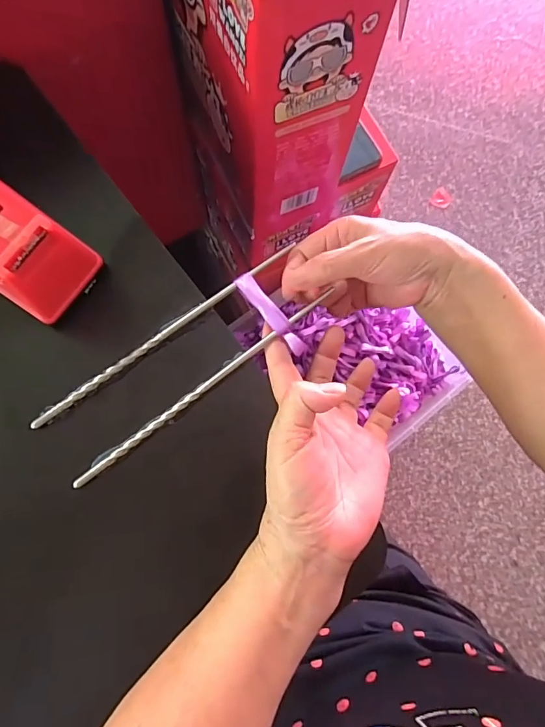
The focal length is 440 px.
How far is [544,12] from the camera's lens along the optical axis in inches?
59.53

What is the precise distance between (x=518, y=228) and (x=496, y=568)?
90.6 centimetres

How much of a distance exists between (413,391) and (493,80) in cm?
126.6

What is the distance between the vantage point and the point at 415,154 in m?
1.295

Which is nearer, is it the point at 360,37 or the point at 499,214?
the point at 360,37

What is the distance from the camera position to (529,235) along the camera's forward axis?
4.043 feet

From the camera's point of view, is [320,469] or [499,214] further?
[499,214]

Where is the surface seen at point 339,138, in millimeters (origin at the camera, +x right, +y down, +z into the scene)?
(63, -212, 410)

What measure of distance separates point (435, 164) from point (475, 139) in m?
0.160

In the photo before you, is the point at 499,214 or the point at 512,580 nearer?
the point at 512,580

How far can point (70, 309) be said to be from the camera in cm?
31.6

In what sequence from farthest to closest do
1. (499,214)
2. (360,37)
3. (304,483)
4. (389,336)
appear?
(499,214), (389,336), (360,37), (304,483)

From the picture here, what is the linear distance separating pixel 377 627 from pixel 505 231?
46.75 inches

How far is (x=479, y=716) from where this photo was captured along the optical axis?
240 mm

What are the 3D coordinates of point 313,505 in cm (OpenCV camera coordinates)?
(2.3, 7.8, 23.8)

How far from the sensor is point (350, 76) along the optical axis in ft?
1.099

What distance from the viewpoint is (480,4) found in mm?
1496

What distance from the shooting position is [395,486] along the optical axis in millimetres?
1047

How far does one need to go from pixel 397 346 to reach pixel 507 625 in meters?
0.778

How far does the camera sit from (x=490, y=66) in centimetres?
140.6

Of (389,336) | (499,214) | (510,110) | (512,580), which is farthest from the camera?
(510,110)

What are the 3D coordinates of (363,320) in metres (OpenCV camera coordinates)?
(0.143, -0.067, 0.686)

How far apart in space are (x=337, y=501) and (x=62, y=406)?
19.2cm
